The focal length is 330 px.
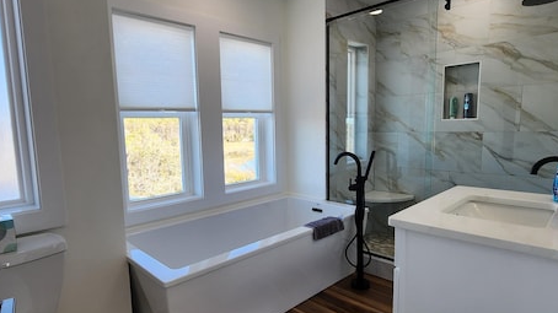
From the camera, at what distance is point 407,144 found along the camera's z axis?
3.41 meters

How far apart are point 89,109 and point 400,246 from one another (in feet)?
5.46

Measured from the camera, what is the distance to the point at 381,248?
10.0 ft

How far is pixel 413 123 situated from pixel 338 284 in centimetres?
174

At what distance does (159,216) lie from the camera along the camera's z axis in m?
2.50

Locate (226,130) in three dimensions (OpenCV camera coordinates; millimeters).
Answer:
(-495, -237, 3040)

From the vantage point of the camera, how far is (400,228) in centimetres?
143

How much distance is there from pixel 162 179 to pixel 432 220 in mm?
1995

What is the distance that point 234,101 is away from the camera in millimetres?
3041

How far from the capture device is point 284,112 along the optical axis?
11.5 ft

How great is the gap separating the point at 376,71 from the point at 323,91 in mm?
814

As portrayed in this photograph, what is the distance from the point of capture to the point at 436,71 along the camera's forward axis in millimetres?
3339

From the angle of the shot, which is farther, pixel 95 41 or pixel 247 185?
pixel 247 185

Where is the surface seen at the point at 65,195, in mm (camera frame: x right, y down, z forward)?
(-1091, 201, 1607)

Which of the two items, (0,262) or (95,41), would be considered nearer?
(0,262)

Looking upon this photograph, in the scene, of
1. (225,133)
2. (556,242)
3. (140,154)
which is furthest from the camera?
(225,133)

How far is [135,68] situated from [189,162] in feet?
2.83

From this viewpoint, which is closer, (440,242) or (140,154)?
(440,242)

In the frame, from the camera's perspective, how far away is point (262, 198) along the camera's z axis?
333cm

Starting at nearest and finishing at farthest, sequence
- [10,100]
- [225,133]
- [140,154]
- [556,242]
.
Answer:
[556,242], [10,100], [140,154], [225,133]

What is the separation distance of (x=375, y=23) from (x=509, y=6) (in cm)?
107

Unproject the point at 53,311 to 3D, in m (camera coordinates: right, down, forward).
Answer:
(-1.04, 0.71, 1.43)

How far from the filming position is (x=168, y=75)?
2.55m
